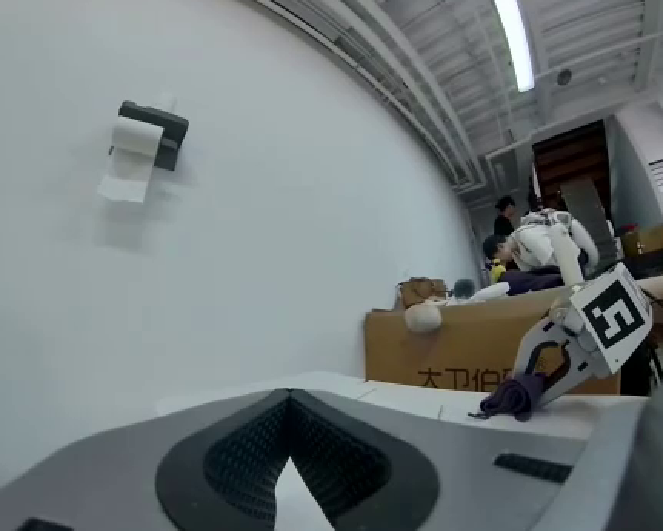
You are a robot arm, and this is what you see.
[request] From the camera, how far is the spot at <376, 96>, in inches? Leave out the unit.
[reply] 65.7
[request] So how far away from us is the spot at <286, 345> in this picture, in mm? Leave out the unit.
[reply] 611
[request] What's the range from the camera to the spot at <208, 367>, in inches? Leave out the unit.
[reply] 17.4
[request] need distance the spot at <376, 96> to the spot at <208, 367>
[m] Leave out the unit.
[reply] 2.109
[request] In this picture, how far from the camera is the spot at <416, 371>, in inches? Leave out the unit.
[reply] 27.7
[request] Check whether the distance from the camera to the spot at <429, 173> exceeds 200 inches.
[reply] no
